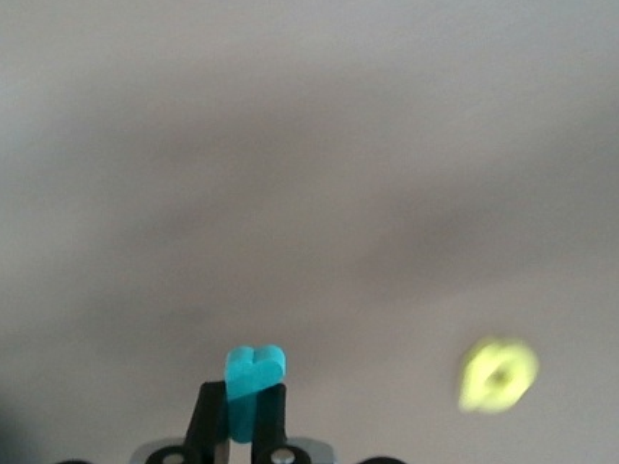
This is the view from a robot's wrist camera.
true distance the spot at pixel (400, 408) to the spot at pixel (433, 198)	10 cm
camera range to the spot at pixel (553, 193)	22 cm
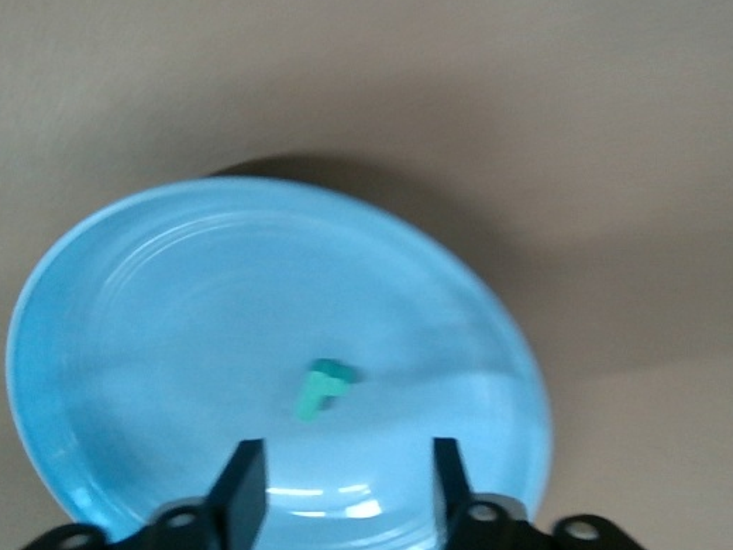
true distance the spot at pixel (629, 286) to the spot at pixel (461, 155)	7 cm
camera range to the spot at pixel (440, 316)	19 cm
